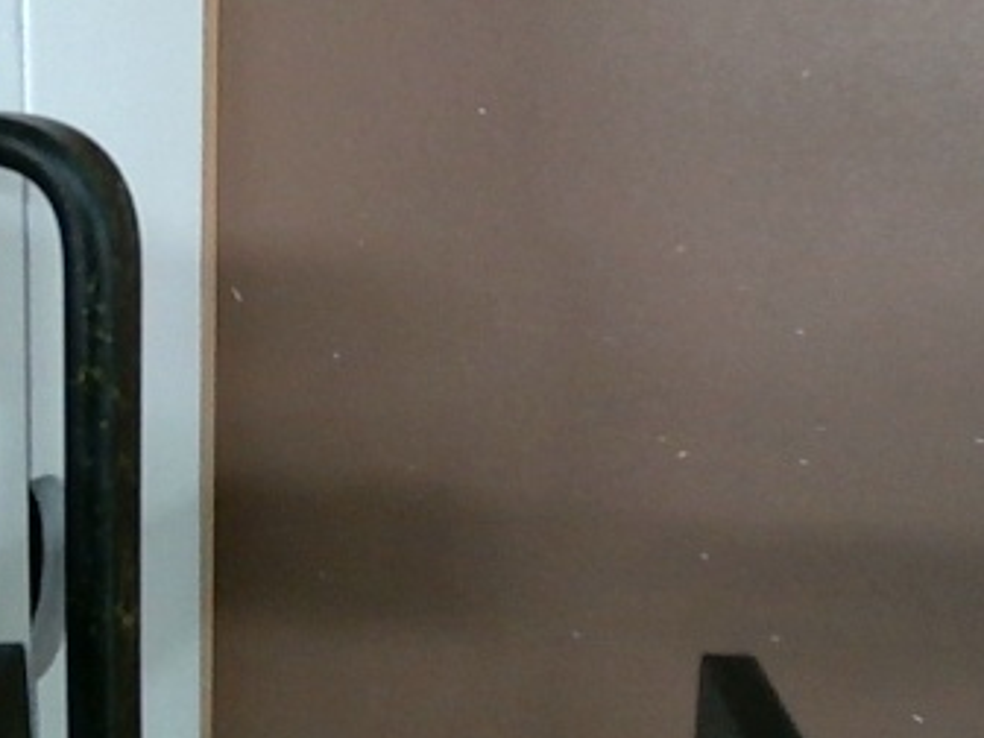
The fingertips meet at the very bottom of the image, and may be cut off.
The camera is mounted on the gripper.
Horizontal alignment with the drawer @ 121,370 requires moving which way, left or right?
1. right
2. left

2

